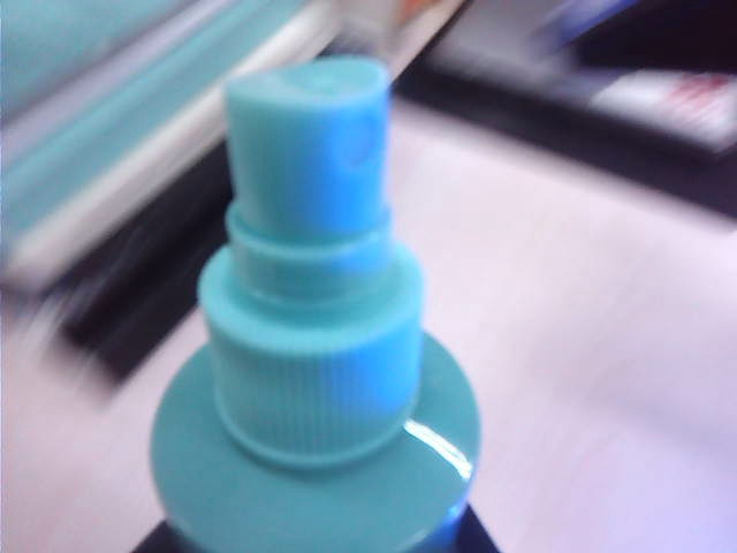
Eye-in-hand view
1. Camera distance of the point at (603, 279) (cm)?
30.7cm
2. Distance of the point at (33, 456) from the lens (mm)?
228mm
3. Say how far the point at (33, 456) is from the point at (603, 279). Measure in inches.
11.9in
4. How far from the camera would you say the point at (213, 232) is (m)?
0.292m
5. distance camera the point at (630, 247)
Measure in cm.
32.4cm
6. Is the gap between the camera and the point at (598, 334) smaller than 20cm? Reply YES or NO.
NO
